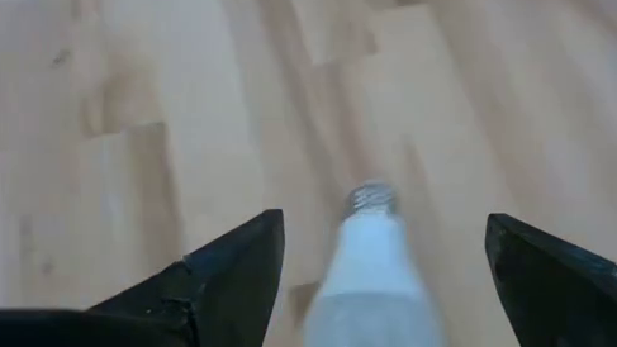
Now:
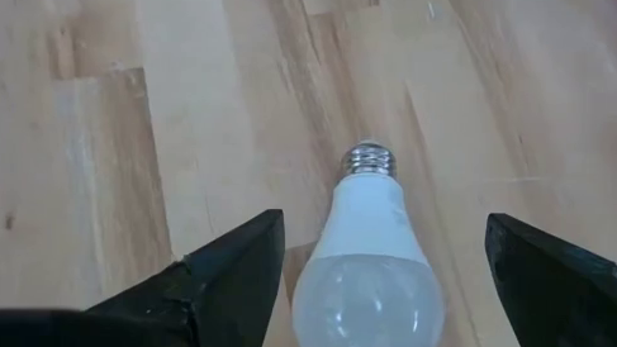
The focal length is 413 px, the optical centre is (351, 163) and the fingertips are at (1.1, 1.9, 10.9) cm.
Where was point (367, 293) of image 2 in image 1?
[369, 329]
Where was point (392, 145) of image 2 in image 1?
[393, 183]
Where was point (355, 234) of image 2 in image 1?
[358, 272]
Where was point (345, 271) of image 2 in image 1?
[350, 309]
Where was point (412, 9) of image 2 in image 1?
[412, 54]
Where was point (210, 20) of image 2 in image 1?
[225, 77]
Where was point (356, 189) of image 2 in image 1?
[359, 228]
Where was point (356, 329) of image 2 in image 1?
out of view
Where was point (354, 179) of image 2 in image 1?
[356, 218]
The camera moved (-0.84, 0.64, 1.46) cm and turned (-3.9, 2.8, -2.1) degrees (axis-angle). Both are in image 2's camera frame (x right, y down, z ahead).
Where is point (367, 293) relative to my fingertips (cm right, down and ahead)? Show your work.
In image 1: (369, 329)
Lens distortion: small
With the camera's turn undone = (369, 329) rotated by (3.9, -2.8, 2.1) degrees = (343, 297)
Parallax in x = 343 - 367 = -24 px
Pixels from centre = 343 - 351 = -8 px
Depth = (focal length * move right - pixels from centre * move ahead) / parallax = (413 * (-0.84) - (-8) * 1.46) / (-24) = (-346.92 - (-11.68)) / (-24) = -335.24 / (-24) = 14.0 cm
Right of the camera = (x - centre x) * depth / focal length = (367 - 351) * 14.0 / 413 = 0.5 cm
Down from the camera = (y - centre y) * depth / focal length = (293 - 163) * 14.0 / 413 = 4.4 cm
From the fingertips = (right, down, depth) - fingertips = (0.5, 4.4, 14.0) - (1.1, 1.9, 10.9) = (-0.6, 2.5, 3.1) cm
Between the fingers? no
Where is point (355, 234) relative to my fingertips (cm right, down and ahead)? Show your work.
In image 1: (358, 272)
Lens distortion: small
With the camera's turn undone = (358, 272) rotated by (3.9, -2.8, 2.1) degrees = (334, 242)
Parallax in x = 334 - 355 = -21 px
Pixels from centre = 334 - 351 = -17 px
Depth = (focal length * move right - pixels from centre * move ahead) / parallax = (413 * (-0.84) - (-17) * 1.46) / (-21) = (-346.92 - (-24.82)) / (-21) = -322.1 / (-21) = 15.3 cm
Right of the camera = (x - centre x) * depth / focal length = (355 - 351) * 15.3 / 413 = 0.1 cm
Down from the camera = (y - centre y) * depth / focal length = (234 - 163) * 15.3 / 413 = 2.6 cm
From the fingertips = (right, down, depth) - fingertips = (0.1, 2.6, 15.3) - (1.1, 1.9, 10.9) = (-1.0, 0.7, 4.4) cm
Between the fingers? no
